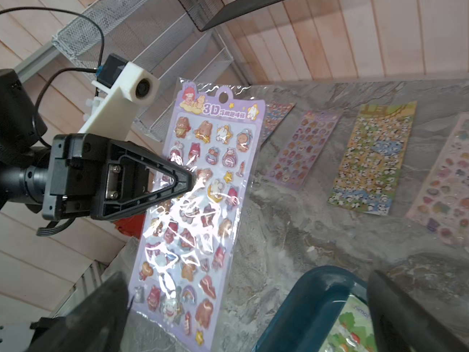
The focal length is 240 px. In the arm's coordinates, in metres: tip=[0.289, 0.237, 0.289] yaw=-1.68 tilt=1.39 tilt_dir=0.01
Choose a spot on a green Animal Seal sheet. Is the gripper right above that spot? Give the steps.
Green Animal Seal sheet: at (365, 184)
Spot straight below the gripper: below the picture
Error right in the picture ~ 0.056 m
Error up in the picture ~ 0.240 m
Picture right, in the arm's axes = (cos(yaw), sin(yaw)) = (cos(-1.68), sin(-1.68)) = (-0.109, -0.994)
Picture up, in the arm's axes = (-sin(yaw), cos(yaw)) = (0.994, -0.109)
Move = error right * picture right + error up * picture up = 0.056 * (-0.109, -0.994) + 0.240 * (0.994, -0.109) = (0.232, -0.082) m
New position = tip + move = (0.289, 0.237) + (0.232, -0.082) = (0.521, 0.155) m
Distance to move = sqrt(0.232**2 + (-0.082)**2) = 0.246 m
Lined up (within 0.02 m)? 0.246 >= 0.02, so no
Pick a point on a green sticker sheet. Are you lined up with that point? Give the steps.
Green sticker sheet: at (348, 347)
Spot straight below the gripper: below the picture
Error right in the picture ~ -0.032 m
Error up in the picture ~ 0.041 m
Picture right, in the arm's axes = (cos(yaw), sin(yaw)) = (cos(-1.68), sin(-1.68)) = (-0.109, -0.994)
Picture up, in the arm's axes = (-sin(yaw), cos(yaw)) = (0.994, -0.109)
Move = error right * picture right + error up * picture up = -0.032 * (-0.109, -0.994) + 0.041 * (0.994, -0.109) = (0.044, 0.027) m
New position = tip + move = (0.289, 0.237) + (0.044, 0.027) = (0.333, 0.264) m
Distance to move = sqrt(0.044**2 + 0.027**2) = 0.052 m
Lined up (within 0.02 m)? 0.052 >= 0.02, so no
